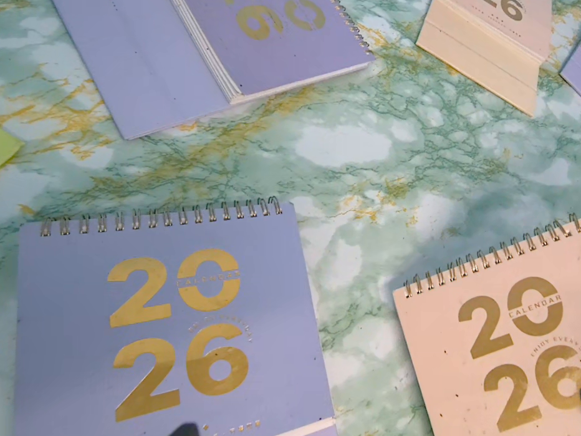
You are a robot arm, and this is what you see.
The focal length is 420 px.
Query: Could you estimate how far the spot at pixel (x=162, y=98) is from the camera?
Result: From the lens, the spot at pixel (x=162, y=98) is about 32.9cm away.
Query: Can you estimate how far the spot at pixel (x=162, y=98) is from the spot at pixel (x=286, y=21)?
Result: The Euclidean distance from the spot at pixel (x=286, y=21) to the spot at pixel (x=162, y=98) measures 12.4cm.
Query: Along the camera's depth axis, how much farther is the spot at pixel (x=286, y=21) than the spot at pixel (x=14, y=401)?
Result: The spot at pixel (x=286, y=21) sits deeper in the scene than the spot at pixel (x=14, y=401), by 12.5cm.
